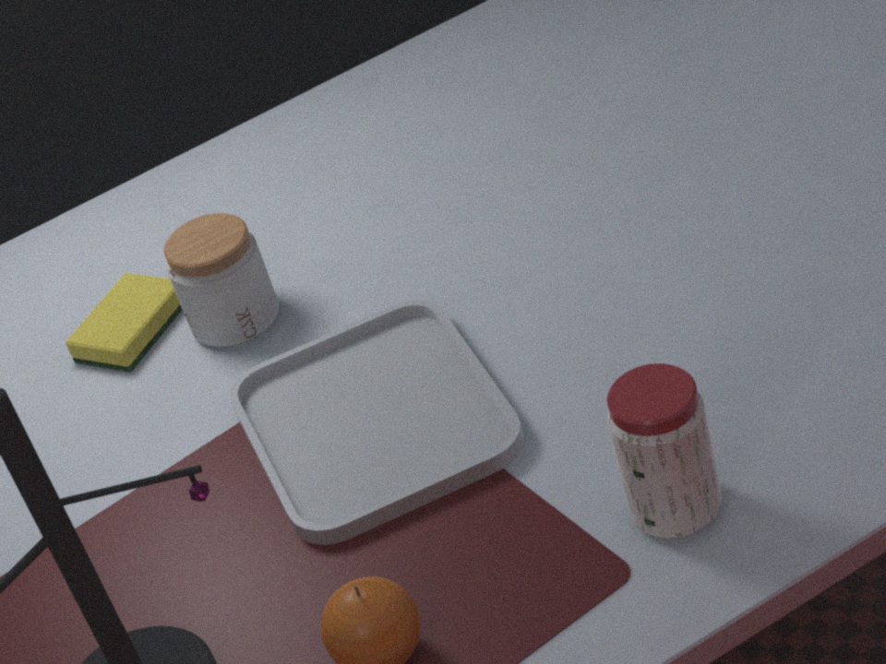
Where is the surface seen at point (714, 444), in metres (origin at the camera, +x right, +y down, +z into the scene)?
(0.214, 0.088, 1.493)

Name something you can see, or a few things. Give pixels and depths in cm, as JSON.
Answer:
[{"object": "nut", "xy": [199, 491], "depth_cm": 128.9}, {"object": "sponge", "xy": [125, 323], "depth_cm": 175.3}]

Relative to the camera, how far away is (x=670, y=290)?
1.65 m

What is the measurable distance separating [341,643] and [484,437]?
0.873 ft

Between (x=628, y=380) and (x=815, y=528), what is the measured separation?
17.8 centimetres

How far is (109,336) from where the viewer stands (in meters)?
1.74

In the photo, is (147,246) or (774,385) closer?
(774,385)

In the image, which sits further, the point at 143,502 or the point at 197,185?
the point at 197,185

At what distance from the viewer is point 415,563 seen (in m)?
1.47

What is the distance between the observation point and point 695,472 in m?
1.38

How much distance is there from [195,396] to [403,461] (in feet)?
0.78

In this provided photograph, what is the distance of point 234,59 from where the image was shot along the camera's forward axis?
6.529ft

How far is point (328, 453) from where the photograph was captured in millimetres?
1583

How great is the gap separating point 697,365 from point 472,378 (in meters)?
0.19

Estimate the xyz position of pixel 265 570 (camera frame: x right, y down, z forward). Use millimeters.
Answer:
(-140, 189, 1498)

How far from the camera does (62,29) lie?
1877 mm

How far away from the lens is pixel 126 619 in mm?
1491

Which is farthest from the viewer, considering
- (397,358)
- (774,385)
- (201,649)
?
(397,358)
